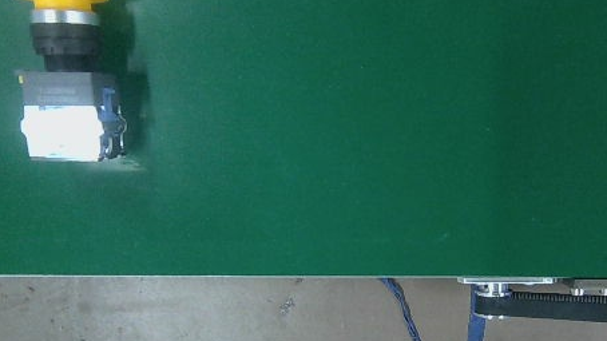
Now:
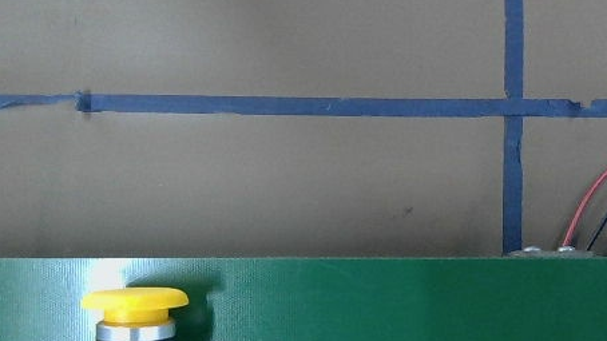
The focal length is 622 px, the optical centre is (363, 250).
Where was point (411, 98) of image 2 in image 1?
out of view
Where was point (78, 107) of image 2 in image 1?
out of view
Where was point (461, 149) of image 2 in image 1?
out of view
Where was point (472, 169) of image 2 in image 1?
out of view
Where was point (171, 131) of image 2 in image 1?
out of view
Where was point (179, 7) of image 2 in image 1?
out of view
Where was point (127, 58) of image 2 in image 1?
out of view
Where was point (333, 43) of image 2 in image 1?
out of view
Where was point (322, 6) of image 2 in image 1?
out of view
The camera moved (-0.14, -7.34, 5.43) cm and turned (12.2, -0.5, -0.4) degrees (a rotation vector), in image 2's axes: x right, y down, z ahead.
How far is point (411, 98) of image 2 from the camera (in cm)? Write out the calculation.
In image 1: out of view, so can't triangulate
Depth by eye ~ 34.0 cm
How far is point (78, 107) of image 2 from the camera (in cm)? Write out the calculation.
In image 1: out of view, so can't triangulate
Depth by eye ~ 34.6 cm
